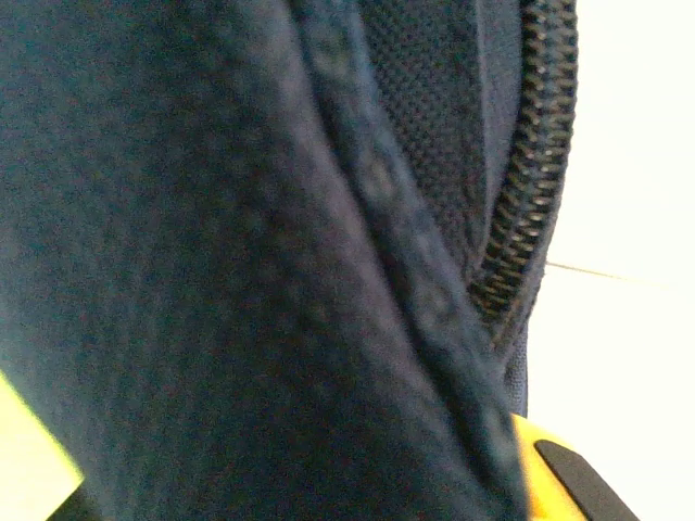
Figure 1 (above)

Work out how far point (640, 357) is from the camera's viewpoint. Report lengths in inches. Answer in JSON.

{"answer_in": 23.7}

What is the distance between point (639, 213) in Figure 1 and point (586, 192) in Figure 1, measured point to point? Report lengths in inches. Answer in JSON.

{"answer_in": 2.5}

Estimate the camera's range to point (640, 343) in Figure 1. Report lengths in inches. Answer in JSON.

{"answer_in": 23.9}

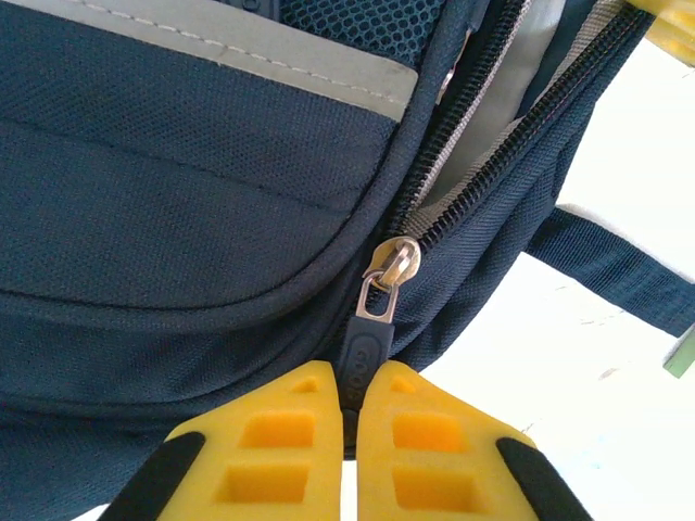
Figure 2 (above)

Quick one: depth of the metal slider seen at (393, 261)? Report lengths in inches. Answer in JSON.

{"answer_in": 3.8}

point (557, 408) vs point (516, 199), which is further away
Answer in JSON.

{"answer": "point (557, 408)"}

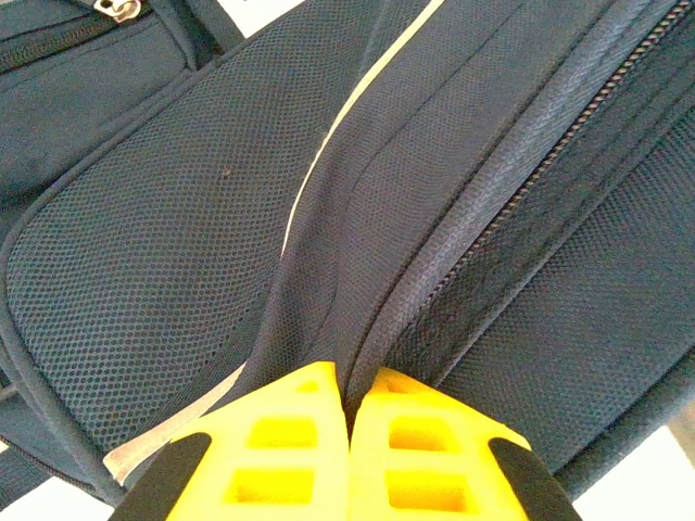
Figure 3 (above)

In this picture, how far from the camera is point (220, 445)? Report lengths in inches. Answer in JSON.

{"answer_in": 2.5}

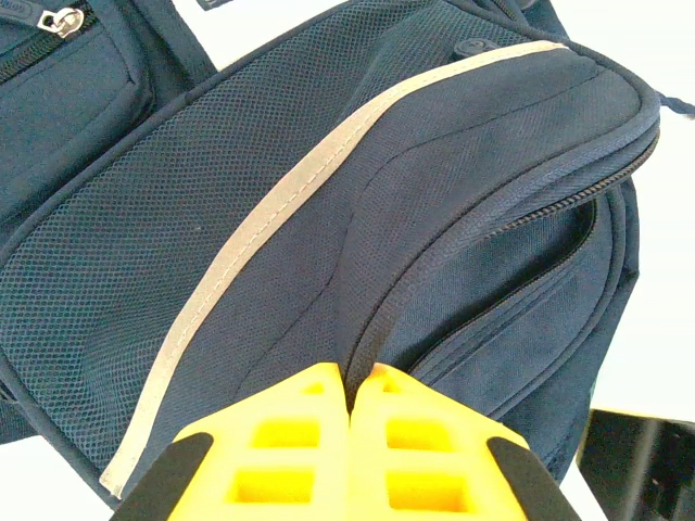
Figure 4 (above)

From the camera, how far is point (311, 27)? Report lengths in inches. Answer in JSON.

{"answer_in": 6.8}

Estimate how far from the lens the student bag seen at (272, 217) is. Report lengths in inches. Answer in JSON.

{"answer_in": 5.8}

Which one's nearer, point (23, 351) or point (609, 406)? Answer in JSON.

{"answer": "point (23, 351)"}

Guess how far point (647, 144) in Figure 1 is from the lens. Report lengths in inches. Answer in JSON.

{"answer_in": 15.4}

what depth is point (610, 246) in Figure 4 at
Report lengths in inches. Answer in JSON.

{"answer_in": 7.6}

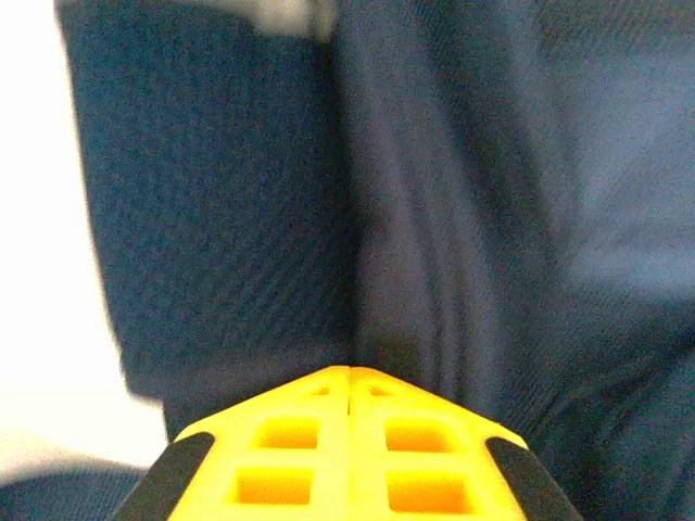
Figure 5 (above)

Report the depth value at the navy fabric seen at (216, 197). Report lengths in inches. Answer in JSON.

{"answer_in": 3.0}

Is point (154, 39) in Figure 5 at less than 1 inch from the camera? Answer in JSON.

{"answer": false}

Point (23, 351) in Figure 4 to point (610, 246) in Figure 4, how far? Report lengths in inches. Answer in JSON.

{"answer_in": 9.7}

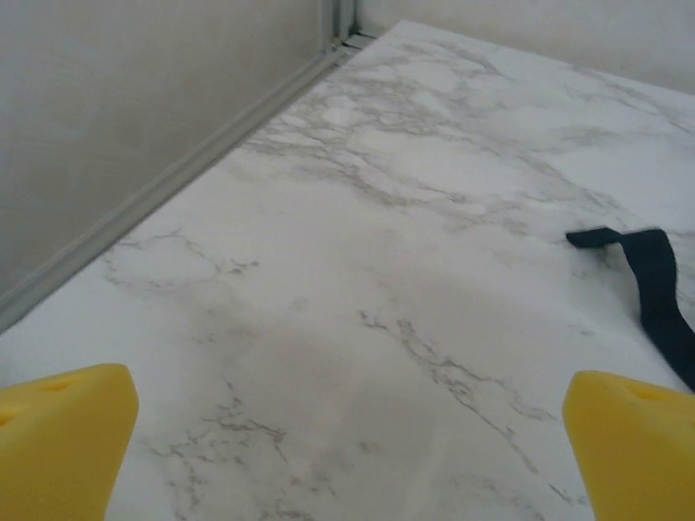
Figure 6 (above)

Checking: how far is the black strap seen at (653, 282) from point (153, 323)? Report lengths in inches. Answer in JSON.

{"answer_in": 9.7}

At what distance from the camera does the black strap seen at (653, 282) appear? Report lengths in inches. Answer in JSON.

{"answer_in": 8.1}

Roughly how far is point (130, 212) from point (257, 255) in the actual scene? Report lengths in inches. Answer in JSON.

{"answer_in": 3.8}

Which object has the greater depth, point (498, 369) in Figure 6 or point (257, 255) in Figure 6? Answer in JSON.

{"answer": "point (257, 255) in Figure 6"}

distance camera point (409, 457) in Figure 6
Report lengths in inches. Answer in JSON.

{"answer_in": 6.7}

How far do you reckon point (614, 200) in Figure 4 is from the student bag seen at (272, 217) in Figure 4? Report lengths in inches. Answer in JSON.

{"answer_in": 5.8}

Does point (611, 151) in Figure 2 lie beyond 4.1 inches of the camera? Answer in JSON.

{"answer": true}

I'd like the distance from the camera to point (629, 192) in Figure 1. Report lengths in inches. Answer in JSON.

{"answer_in": 18.2}

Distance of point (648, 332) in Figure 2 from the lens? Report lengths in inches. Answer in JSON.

{"answer_in": 7.8}

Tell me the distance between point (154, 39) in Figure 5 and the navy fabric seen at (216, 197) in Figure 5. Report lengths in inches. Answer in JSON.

{"answer_in": 1.1}

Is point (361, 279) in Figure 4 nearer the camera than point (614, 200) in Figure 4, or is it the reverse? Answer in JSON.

{"answer": "point (361, 279) in Figure 4"}

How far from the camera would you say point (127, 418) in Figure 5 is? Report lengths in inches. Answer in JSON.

{"answer_in": 3.9}

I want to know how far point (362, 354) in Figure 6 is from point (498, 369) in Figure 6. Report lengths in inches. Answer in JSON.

{"answer_in": 2.5}

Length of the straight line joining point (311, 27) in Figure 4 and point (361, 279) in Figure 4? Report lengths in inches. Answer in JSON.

{"answer_in": 5.0}

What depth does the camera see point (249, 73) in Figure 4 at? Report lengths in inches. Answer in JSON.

{"answer_in": 6.7}

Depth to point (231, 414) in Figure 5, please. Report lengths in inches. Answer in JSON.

{"answer_in": 2.8}

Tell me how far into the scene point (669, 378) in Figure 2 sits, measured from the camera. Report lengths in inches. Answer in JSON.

{"answer_in": 8.1}

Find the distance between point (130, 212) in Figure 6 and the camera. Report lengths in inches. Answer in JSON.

{"answer_in": 10.5}

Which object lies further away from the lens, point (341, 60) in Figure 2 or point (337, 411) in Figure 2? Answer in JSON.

{"answer": "point (341, 60) in Figure 2"}

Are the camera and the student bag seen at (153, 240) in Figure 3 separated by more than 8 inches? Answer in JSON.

{"answer": false}

